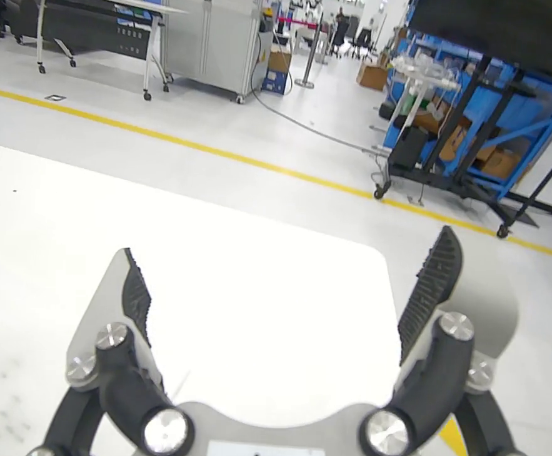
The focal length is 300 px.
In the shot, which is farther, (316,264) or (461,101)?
(461,101)

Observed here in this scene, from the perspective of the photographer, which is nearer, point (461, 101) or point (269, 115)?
point (461, 101)

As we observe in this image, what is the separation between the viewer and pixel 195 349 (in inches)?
12.26

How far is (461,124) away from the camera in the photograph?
8.142 ft

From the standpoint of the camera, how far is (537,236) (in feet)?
7.38

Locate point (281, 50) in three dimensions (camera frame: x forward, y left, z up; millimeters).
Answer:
(3613, -77, 2169)

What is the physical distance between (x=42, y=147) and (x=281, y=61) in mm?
2865

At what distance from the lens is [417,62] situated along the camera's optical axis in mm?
2685

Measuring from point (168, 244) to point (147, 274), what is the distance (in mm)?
60

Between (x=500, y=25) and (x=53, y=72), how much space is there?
12.189 feet

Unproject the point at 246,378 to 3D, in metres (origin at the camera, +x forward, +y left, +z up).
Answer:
(0.302, 0.029, -0.155)

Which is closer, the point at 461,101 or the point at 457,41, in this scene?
the point at 457,41

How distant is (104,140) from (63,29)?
1.61m

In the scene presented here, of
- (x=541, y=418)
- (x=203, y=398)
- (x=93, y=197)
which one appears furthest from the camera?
(x=541, y=418)

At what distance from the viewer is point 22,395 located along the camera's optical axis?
23.8cm

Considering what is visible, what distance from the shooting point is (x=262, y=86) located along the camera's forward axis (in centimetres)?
383.3

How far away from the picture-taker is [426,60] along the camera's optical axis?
2.77 m

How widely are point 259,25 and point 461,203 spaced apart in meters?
2.51

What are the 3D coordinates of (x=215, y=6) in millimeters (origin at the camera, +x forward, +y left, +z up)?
(2767, 570, 2122)

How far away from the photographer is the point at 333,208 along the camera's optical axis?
6.519 ft

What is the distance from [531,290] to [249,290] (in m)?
2.06

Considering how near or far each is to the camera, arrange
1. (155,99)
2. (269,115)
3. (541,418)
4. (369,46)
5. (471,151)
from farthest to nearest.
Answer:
1. (369,46)
2. (269,115)
3. (155,99)
4. (471,151)
5. (541,418)

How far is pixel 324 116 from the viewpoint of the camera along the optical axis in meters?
3.52
